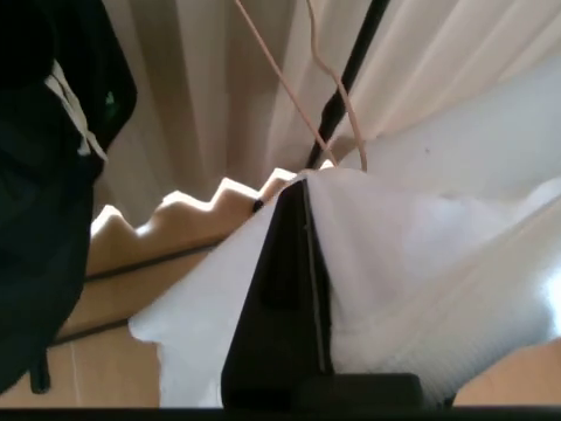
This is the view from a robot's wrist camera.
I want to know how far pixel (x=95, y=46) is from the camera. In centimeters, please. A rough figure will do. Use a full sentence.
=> Pixel (x=95, y=46) has a depth from the camera of 52 cm.
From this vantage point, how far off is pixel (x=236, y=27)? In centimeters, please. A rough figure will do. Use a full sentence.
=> Pixel (x=236, y=27) has a depth from the camera of 77 cm.
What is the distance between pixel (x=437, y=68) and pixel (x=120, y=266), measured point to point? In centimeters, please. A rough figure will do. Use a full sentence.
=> As the crow flies, pixel (x=437, y=68) to pixel (x=120, y=266) is 111 cm.
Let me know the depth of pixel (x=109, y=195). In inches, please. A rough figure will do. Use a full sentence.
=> Pixel (x=109, y=195) is at a depth of 41 in.
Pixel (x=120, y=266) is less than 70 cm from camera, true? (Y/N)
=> N.
